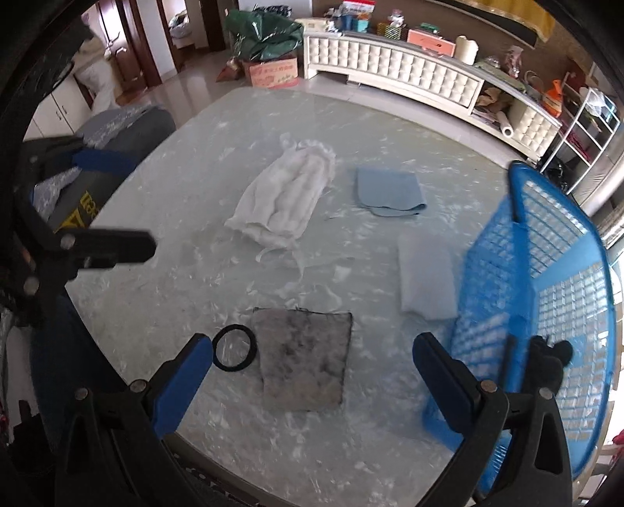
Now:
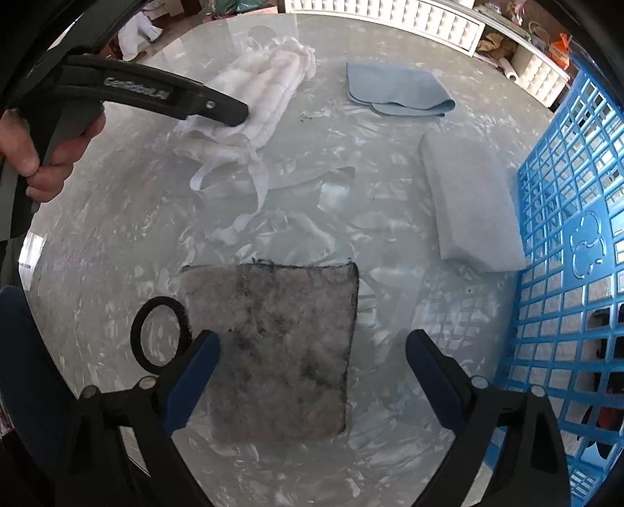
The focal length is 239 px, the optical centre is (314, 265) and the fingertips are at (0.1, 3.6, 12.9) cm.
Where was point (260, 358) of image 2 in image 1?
[298, 360]
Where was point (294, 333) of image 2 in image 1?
[318, 347]
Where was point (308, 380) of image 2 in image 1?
[324, 372]
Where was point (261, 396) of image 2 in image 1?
[297, 380]
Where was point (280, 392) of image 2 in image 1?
[308, 378]
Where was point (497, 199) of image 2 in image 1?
[440, 275]
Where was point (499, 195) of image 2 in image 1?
[442, 272]
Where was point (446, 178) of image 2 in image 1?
[408, 263]
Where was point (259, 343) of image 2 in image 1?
[299, 352]
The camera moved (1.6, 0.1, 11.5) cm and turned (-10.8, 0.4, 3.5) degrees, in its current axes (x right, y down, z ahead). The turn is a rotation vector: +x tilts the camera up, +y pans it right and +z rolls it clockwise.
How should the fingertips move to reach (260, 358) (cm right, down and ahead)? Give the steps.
In image 1: (298, 360)
Lens distortion: small
With the camera's turn undone = (298, 360) rotated by (10.8, -0.4, -3.5) degrees = (301, 312)
Shift in y = 312 - 358 = -46 px
Pixels from centre = 312 - 265 = 47 px
Depth = (focal length · move down - pixels from centre · move ahead) / shift = (239 · 0.1 - 47 · 11.5) / (-46) = (23.9 - 540.5) / (-46) = -516.6 / (-46) = 11.2 cm
Right of the camera ≈ -2.7 cm
Down from the camera ≈ 4.7 cm
Offset = (right, down, depth) - fingertips = (-2.7, 4.7, 11.2) - (0.1, 3.6, 12.9) = (-2.8, 1.1, -1.7) cm
Between the fingers? maybe
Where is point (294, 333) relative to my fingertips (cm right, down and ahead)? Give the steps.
In image 1: (318, 347)
Lens distortion: too large to triangulate
Depth ≈ 12.0 cm
Right of the camera = (x - centre x) · depth / focal length = (294 - 314) · 12.0 / 239 = -1.0 cm
Down from the camera = (y - centre y) · depth / focal length = (333 - 265) · 12.0 / 239 = 3.4 cm
Offset = (right, down, depth) - fingertips = (-1.0, 3.4, 12.0) - (0.1, 3.6, 12.9) = (-1.1, -0.2, -0.9) cm
Between the fingers? yes
